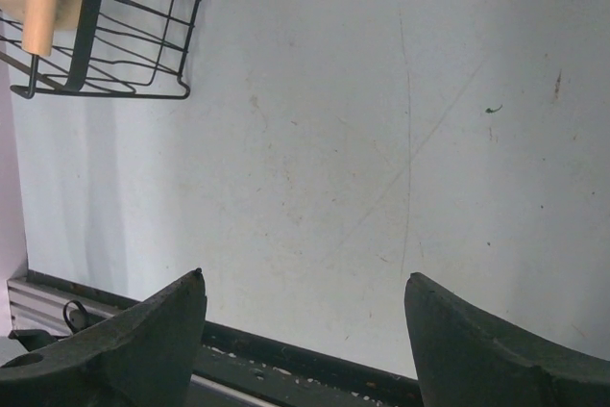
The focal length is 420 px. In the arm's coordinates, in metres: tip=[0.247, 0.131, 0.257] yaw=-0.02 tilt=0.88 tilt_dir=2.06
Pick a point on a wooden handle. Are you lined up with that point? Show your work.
Wooden handle: pixel (40, 18)
Going straight down, the gripper lands at: (451, 213)
Error right in the picture ≈ -0.249 m
Error up in the picture ≈ 0.145 m
Picture right, in the arm's axes = (cos(yaw), sin(yaw)) = (cos(-0.02), sin(-0.02)) = (1.000, -0.020)
Picture up, in the arm's axes = (-sin(yaw), cos(yaw)) = (0.020, 1.000)
Move = error right × picture right + error up × picture up = -0.249 × (1.000, -0.020) + 0.145 × (0.020, 1.000) = (-0.246, 0.150) m
Target = tip + move = (0.247, 0.131) + (-0.246, 0.150) = (0.001, 0.281) m
Length of the move = √((-0.246)² + 0.150²) = 0.288 m
Lined up (within 0.02 m)? 0.288 ≥ 0.02, so no
